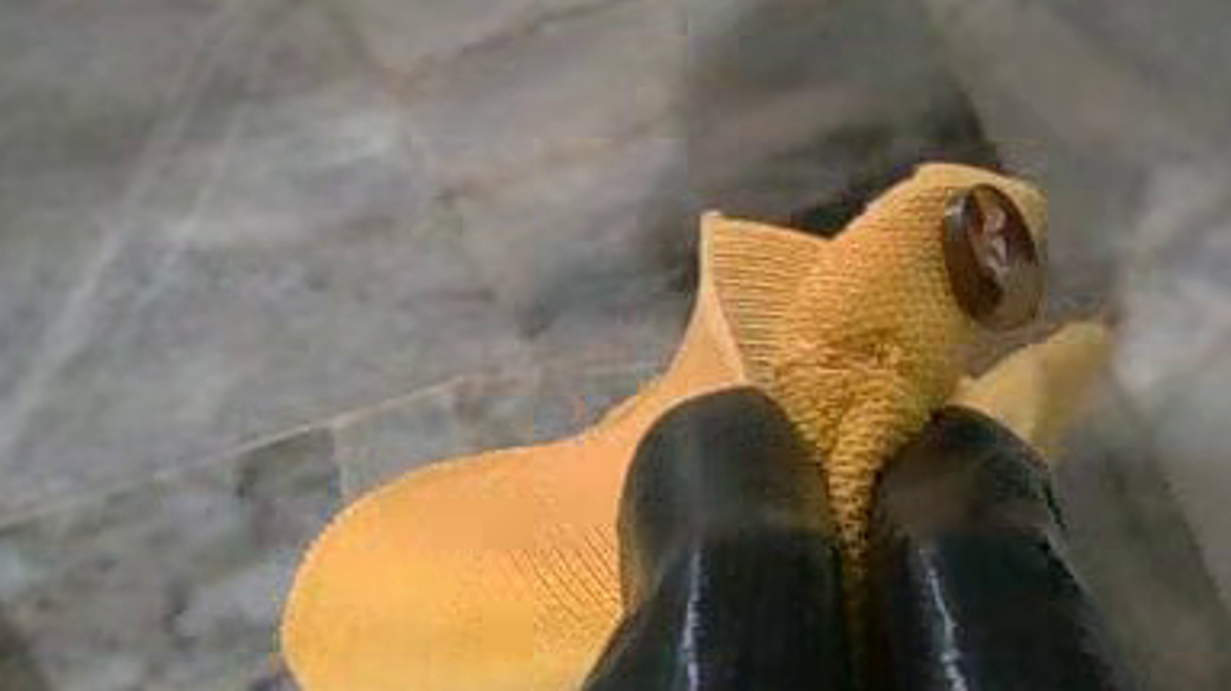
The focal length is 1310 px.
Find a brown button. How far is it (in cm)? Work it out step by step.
Pixel: (985, 236)
Edges: (974, 189), (1009, 329)
Size in the image = sqrt((1009 - 974)^2 + (329 - 189)^2) = 144 px
Actual size: about 1.1 cm
Depth = focal length * actual size / size in the image = 1310 * 1.1 / 144 = 10.0 cm
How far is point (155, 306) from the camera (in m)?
0.663
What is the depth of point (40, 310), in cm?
66.1
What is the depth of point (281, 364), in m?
0.661
